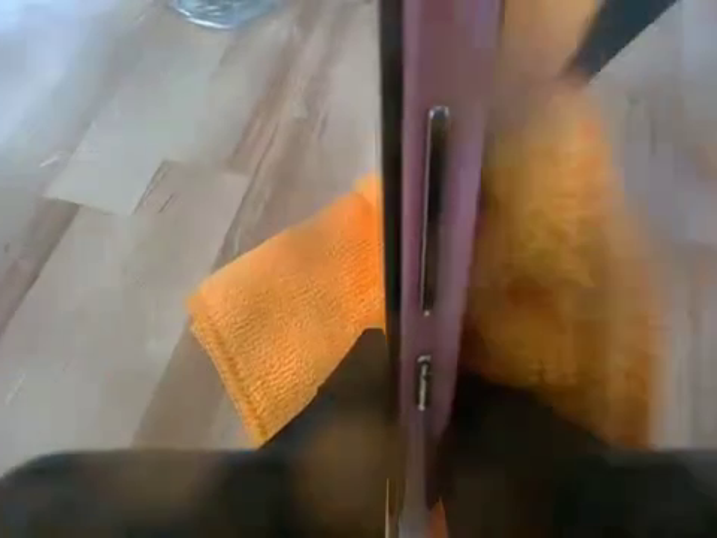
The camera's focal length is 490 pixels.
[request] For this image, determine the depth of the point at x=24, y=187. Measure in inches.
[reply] 8.8in
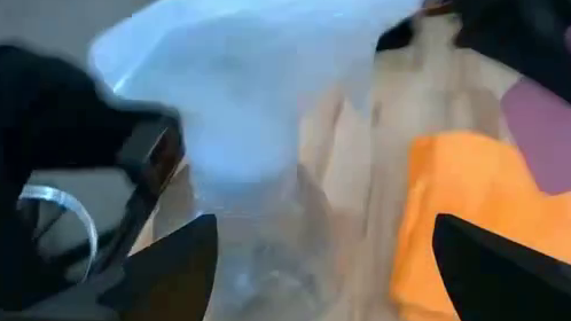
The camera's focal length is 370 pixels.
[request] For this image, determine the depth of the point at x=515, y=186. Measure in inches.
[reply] 13.8in
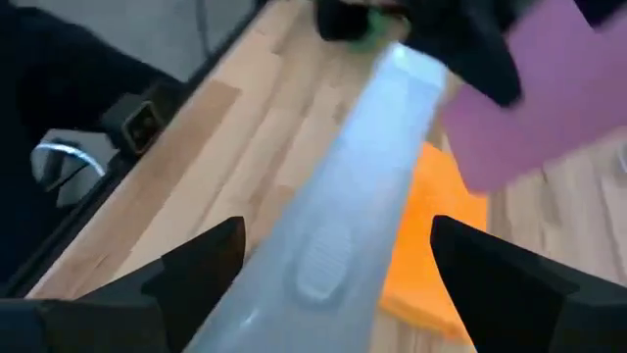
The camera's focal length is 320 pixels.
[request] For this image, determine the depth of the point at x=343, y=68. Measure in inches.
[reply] 18.9in
